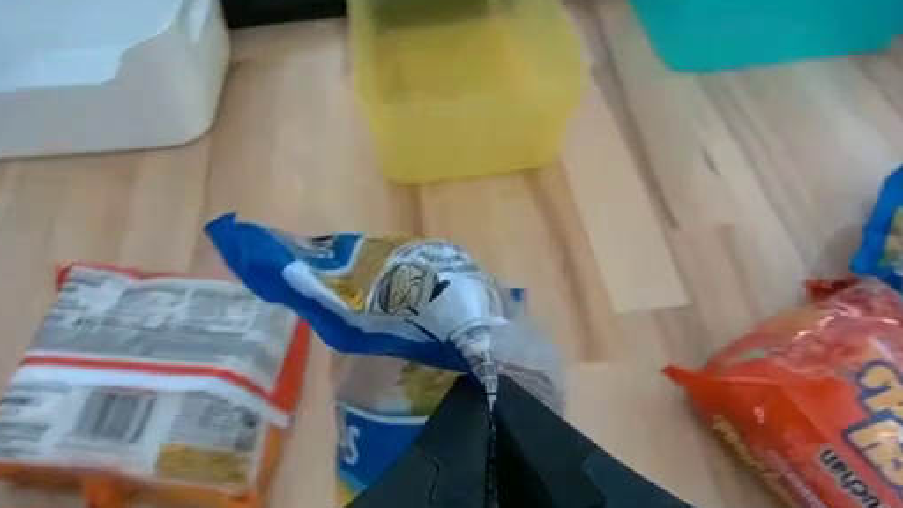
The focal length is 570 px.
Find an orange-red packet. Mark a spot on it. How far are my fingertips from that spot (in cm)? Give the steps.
Where the fingertips would meet: pixel (491, 395), depth ≈ 10.9 cm
Orange-red packet: pixel (147, 406), depth ≈ 24.5 cm
Forward = object depth - fingertip depth = 24.5 - 10.9 = 13.6 cm
Right of the fingertips ≈ -13.5 cm
Down from the fingertips ≈ 2.8 cm
Distance = √(forward² + right² + down²) = √(13.6² + (-13.5)² + 2.8²) = 19.4 cm
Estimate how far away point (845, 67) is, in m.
0.40
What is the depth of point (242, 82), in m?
0.42
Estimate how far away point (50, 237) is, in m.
0.35
